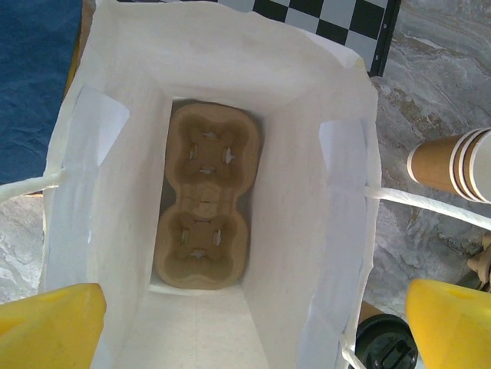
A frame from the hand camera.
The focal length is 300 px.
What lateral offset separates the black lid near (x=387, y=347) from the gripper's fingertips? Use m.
Right: 0.155m

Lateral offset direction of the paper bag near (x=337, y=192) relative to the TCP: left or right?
Right

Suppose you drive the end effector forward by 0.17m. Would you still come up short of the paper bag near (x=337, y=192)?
No

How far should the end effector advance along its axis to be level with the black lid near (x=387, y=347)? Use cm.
16.0cm

